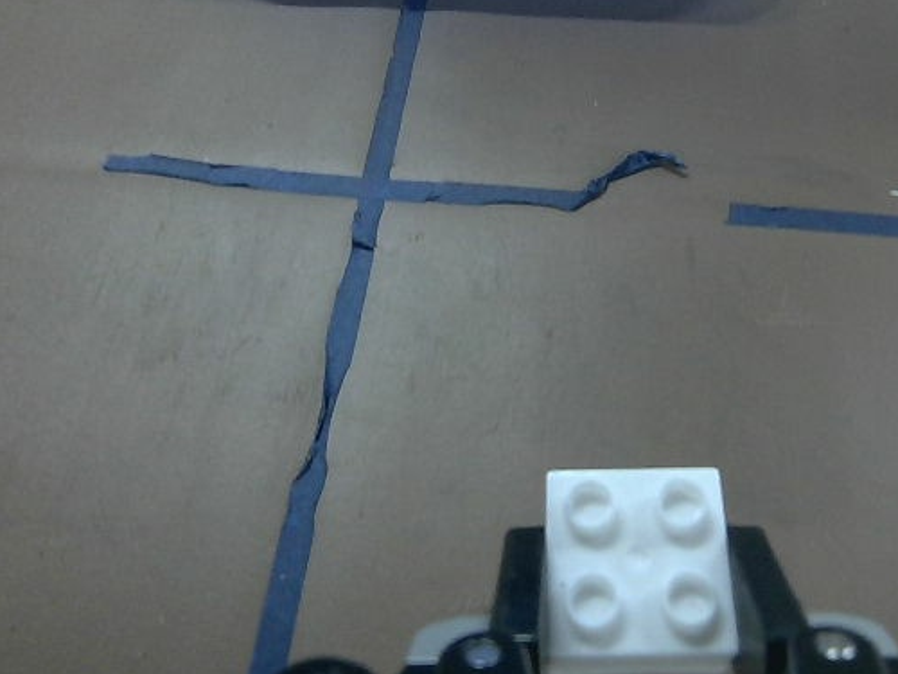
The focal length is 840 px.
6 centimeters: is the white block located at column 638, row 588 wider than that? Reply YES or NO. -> NO.
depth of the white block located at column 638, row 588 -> Approx. 14.3 centimeters.
